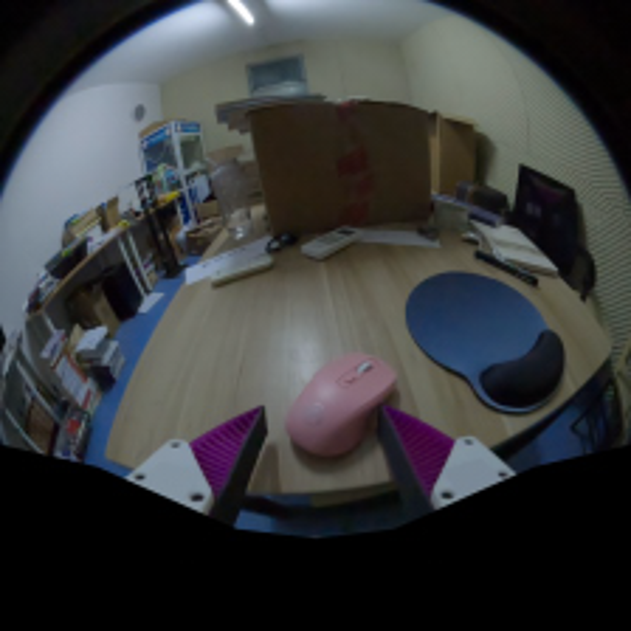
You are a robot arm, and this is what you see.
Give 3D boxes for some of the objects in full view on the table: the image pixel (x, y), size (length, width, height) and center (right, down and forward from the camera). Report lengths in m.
1. pink computer mouse: [330, 418]; [0.096, 0.055, 0.040]; [0.023, 0.073, 0.190] m

